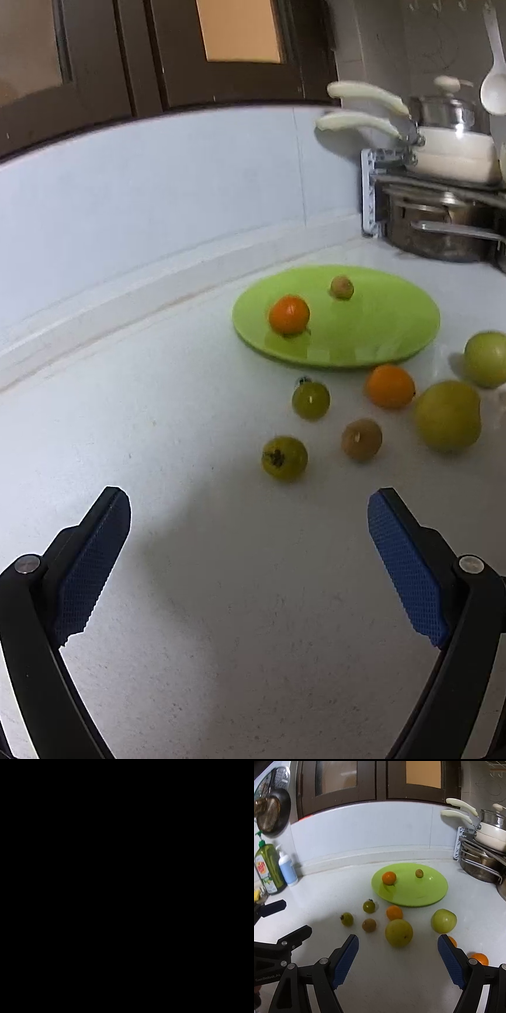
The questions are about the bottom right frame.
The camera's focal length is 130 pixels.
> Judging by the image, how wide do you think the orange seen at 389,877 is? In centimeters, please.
4.1 centimeters.
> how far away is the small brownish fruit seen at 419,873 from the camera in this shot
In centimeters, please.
37.6 centimeters.
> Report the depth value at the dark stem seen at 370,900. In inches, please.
11.1 inches.
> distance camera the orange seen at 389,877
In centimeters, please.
33.4 centimeters.
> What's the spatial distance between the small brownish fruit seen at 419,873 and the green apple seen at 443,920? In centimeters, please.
20.2 centimeters.
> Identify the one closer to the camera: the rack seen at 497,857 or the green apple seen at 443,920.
The green apple.
